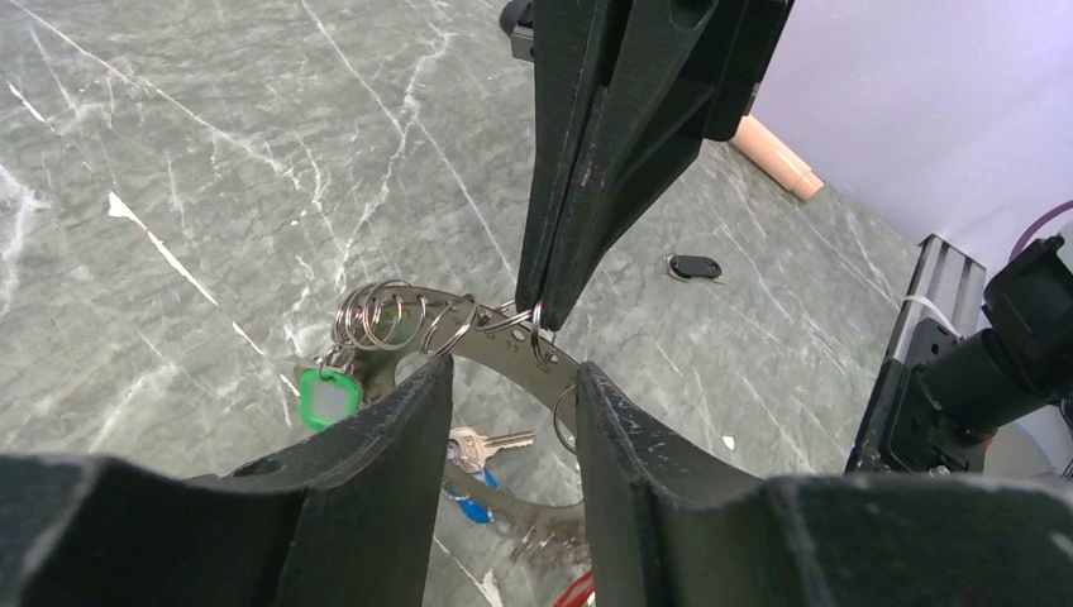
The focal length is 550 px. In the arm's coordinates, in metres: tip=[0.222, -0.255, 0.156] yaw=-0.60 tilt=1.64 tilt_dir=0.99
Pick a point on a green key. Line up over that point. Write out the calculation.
Green key: at (329, 391)
Where the gripper would land: (424, 547)
Error right in the image ~ -0.050 m
Error up in the image ~ 0.019 m
Image right, in the arm's axes = (cos(yaw), sin(yaw)) = (cos(-0.60), sin(-0.60)) = (0.825, -0.565)
Image up, in the arm's axes = (-sin(yaw), cos(yaw)) = (0.565, 0.825)
Move = error right * image right + error up * image up = -0.050 * (0.825, -0.565) + 0.019 * (0.565, 0.825) = (-0.031, 0.044) m
Target = tip + move = (0.222, -0.255) + (-0.031, 0.044) = (0.191, -0.211) m
Distance to move = sqrt((-0.031)**2 + 0.044**2) = 0.054 m
Lined up to begin with (within 0.02 m)? 0.054 >= 0.02, so no
